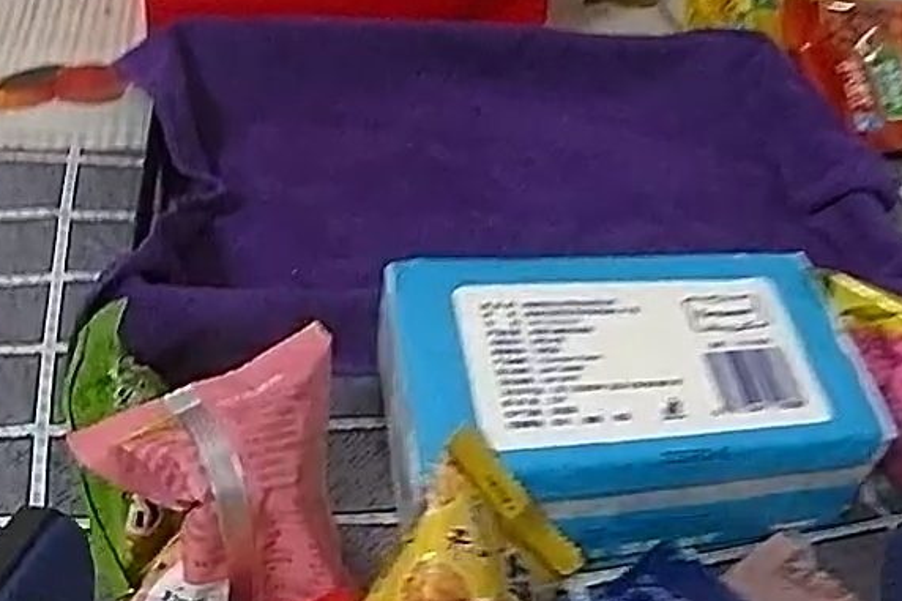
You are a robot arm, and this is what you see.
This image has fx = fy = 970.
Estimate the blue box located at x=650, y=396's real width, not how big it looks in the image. 99 millimetres
